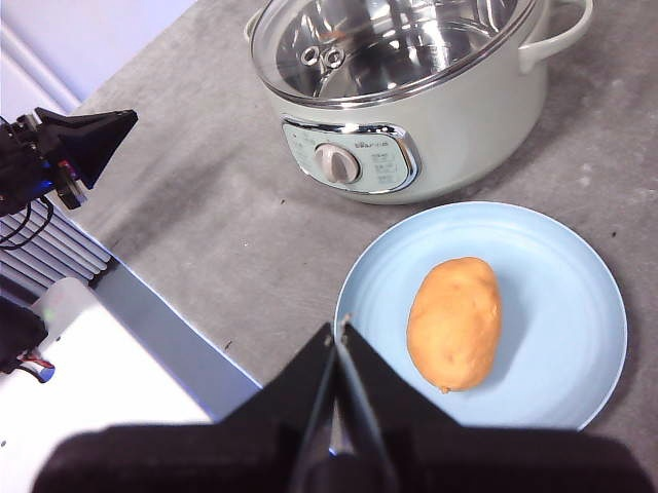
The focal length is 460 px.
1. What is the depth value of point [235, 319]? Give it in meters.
0.429 meters
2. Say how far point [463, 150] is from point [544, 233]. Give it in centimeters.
9.0 centimeters
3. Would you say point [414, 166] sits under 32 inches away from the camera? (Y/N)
Y
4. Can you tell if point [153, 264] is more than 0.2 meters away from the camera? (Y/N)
Y
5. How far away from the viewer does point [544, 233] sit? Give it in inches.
14.1 inches
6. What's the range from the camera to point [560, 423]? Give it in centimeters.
29.2 centimeters
